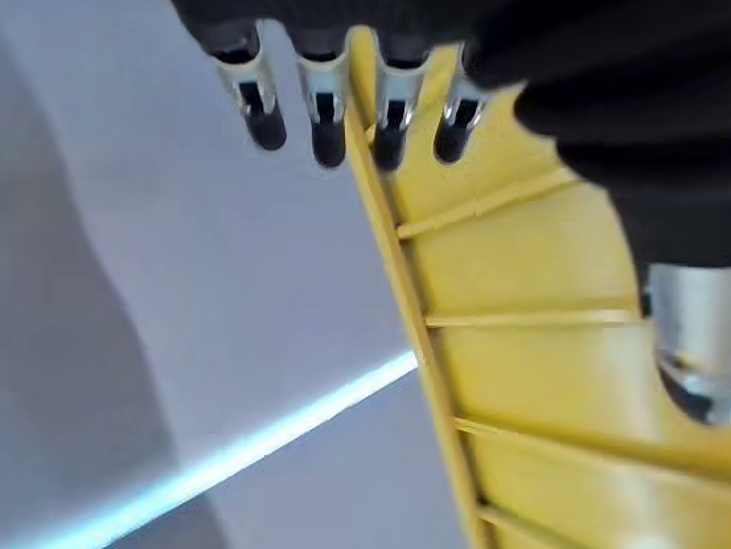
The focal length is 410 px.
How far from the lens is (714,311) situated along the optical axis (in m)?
0.124

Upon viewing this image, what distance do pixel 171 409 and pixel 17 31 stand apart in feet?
2.294

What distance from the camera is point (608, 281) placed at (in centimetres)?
24.7

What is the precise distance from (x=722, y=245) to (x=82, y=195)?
2.853ft

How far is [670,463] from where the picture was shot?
247mm

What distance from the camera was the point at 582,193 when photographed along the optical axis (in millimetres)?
246

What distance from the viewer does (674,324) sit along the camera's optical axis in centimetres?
14.0

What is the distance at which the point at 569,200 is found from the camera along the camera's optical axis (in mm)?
253

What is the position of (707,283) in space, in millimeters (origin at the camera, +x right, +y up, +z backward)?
(95, -3, -117)

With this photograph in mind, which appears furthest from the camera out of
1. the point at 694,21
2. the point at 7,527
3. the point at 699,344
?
the point at 7,527

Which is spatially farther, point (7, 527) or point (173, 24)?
point (173, 24)

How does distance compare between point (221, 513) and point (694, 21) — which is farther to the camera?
point (221, 513)

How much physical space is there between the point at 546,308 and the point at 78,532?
812 millimetres

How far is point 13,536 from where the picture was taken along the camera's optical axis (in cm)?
60.4

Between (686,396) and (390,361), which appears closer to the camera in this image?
(686,396)

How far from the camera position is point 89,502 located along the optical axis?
66.3cm

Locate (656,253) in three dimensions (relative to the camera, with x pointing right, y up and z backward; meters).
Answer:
(0.073, 0.005, -0.107)

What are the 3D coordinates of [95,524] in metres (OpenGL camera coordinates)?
(-0.458, -0.424, -0.664)

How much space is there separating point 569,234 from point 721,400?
0.118 m

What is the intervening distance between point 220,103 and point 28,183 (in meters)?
0.385

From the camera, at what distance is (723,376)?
0.164 metres

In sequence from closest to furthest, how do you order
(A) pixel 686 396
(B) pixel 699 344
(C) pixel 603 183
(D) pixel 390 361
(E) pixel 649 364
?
(C) pixel 603 183 < (B) pixel 699 344 < (A) pixel 686 396 < (E) pixel 649 364 < (D) pixel 390 361

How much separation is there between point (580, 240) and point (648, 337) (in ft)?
0.223
